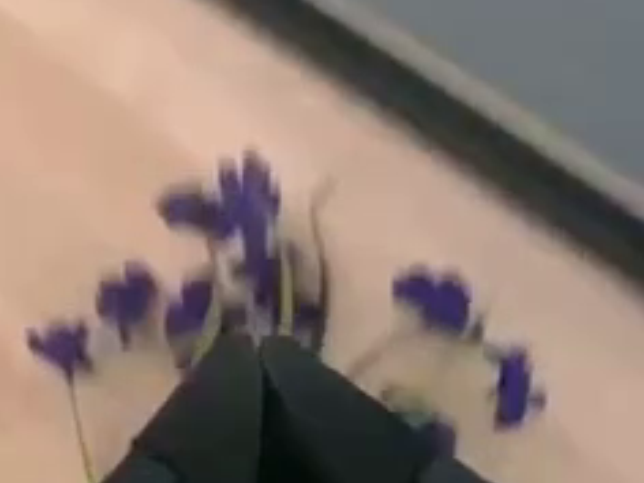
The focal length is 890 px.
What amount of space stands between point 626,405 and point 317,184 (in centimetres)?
13.9

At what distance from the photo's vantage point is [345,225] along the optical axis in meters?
0.361

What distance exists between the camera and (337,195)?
1.195 feet

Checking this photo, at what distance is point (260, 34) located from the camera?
38.6cm

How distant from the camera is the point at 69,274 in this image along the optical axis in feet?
1.199

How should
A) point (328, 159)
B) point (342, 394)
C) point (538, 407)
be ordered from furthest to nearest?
point (328, 159) > point (538, 407) > point (342, 394)

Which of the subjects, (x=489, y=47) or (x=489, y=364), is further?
(x=489, y=47)

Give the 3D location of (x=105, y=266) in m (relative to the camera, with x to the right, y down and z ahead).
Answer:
(-0.093, 0.011, 0.365)

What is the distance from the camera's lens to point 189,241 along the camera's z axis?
1.196ft

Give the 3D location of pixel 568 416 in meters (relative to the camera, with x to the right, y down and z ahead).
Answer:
(0.086, 0.062, 0.336)

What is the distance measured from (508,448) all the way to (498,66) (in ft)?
0.631

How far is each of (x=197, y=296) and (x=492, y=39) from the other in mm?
208

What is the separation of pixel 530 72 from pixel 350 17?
113 millimetres

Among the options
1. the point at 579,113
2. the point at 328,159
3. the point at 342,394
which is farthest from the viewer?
the point at 579,113

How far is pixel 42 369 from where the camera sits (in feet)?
1.166

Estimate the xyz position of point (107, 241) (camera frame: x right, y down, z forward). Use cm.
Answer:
(-9.2, 0.0, 36.7)

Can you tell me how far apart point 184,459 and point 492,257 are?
0.293 meters

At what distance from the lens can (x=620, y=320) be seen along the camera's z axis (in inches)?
13.52

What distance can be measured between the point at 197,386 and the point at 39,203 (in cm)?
31.3

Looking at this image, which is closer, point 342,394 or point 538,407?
point 342,394

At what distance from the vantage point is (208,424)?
0.077 meters

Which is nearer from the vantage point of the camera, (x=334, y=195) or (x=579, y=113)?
(x=334, y=195)

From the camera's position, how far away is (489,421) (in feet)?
1.109
